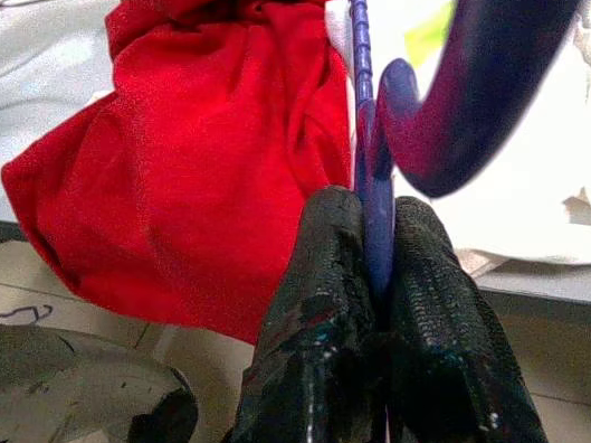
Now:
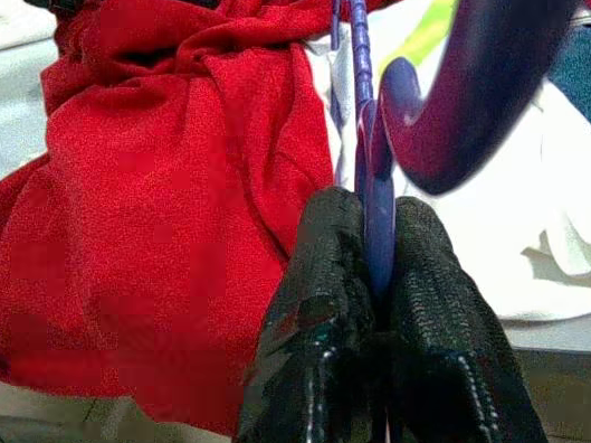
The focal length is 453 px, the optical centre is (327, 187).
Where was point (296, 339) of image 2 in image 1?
on the gripper
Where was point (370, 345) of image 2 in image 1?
on the gripper
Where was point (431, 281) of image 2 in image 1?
on the gripper
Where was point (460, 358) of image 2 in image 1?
on the gripper
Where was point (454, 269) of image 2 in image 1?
on the gripper
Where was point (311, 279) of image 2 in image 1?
on the gripper
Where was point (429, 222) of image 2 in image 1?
on the gripper
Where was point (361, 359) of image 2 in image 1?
on the gripper
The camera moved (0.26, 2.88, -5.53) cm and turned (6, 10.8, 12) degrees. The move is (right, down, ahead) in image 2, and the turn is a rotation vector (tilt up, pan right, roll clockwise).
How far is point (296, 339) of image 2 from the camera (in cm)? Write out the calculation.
Match in image 1: it moves with the camera, so can't triangulate
Estimated depth ≈ 5.8 cm
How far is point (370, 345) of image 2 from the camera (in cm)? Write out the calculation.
Match in image 1: it moves with the camera, so can't triangulate
Estimated depth ≈ 6.2 cm
